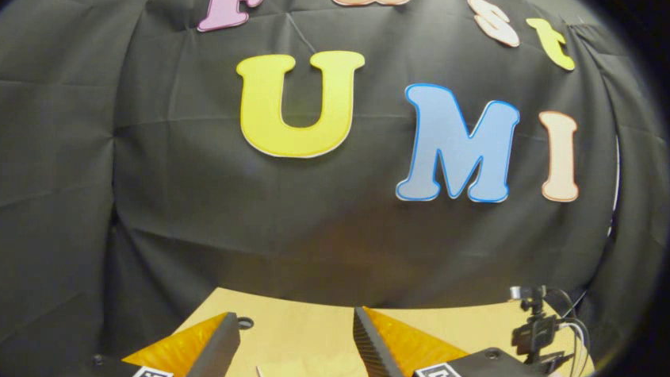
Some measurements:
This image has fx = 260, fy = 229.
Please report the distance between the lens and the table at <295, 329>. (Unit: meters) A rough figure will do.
0.57 meters
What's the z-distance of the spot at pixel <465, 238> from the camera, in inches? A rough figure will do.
27 inches
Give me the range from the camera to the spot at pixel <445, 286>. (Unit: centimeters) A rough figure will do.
70 centimeters
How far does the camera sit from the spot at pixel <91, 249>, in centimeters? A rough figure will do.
56 centimeters
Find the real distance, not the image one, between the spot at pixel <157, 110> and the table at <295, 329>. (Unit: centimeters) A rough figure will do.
92 centimeters
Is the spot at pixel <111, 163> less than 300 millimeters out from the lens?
Nope
